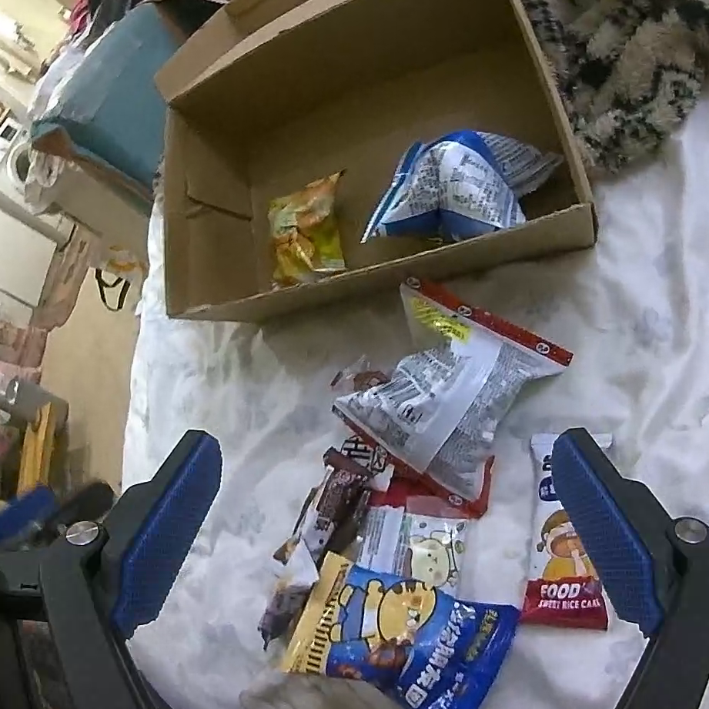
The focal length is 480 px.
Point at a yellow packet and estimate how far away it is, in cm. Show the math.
Location: (306, 238)
Endpoints: (269, 229), (338, 228)
Size in the image = √((338 − 269)² + (229 − 228)²) = 69 px
Actual size ≈ 5.2 cm
Depth = focal length × actual size / size in the image = 480 × 5.2 / 69 = 36.2 cm
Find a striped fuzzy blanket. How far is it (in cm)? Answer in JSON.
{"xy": [673, 25], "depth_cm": 23.1}
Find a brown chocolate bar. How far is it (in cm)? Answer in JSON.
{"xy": [340, 500], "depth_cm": 26.1}
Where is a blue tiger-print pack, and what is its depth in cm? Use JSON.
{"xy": [405, 650], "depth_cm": 17.9}
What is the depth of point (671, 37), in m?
0.238
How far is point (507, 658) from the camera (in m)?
0.188
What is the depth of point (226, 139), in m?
0.402
